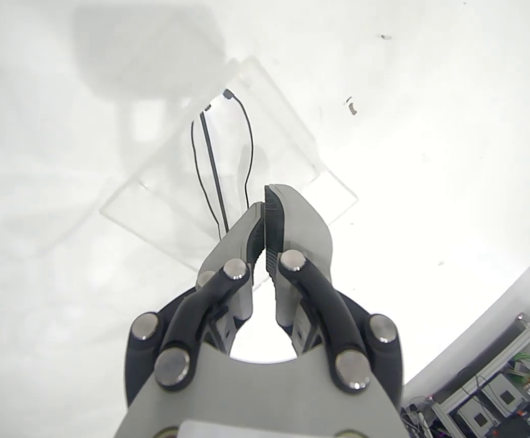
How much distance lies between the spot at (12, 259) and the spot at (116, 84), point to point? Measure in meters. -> 0.128
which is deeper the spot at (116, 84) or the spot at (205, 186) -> spot at (205, 186)
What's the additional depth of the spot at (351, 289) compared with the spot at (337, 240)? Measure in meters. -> 0.036
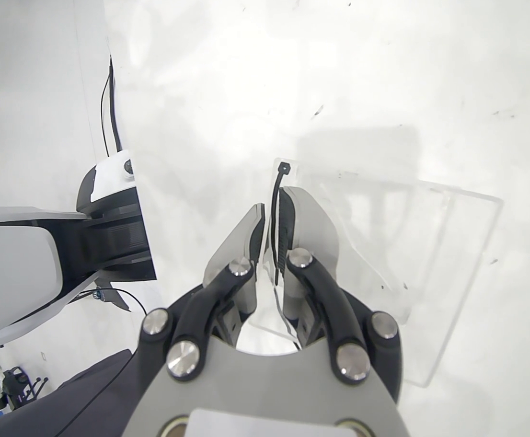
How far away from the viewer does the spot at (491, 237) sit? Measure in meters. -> 0.117
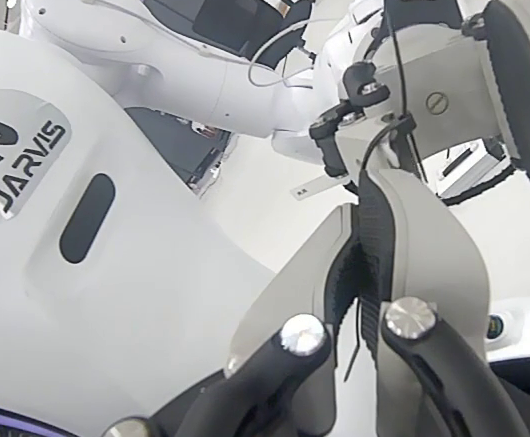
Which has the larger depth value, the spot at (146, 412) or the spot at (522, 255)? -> spot at (522, 255)
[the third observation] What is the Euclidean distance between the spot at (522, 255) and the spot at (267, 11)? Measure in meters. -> 2.332
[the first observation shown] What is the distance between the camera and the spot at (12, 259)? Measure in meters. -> 0.142
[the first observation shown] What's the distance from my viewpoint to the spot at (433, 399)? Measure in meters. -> 2.514
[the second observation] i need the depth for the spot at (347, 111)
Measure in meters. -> 0.136
